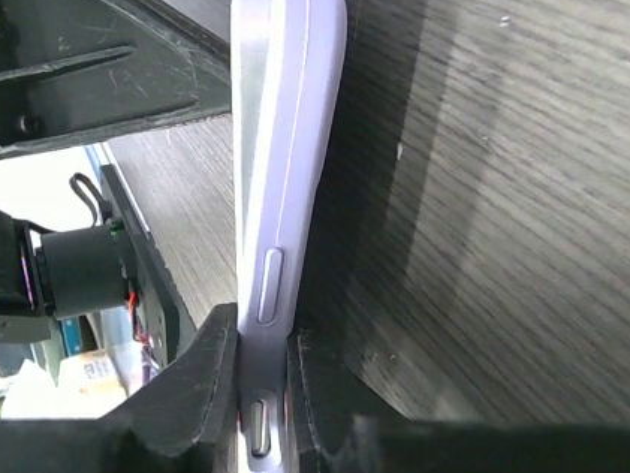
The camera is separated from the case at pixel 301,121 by 0.103 metres.
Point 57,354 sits 0.740 metres from the camera.
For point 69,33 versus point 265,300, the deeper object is point 69,33.
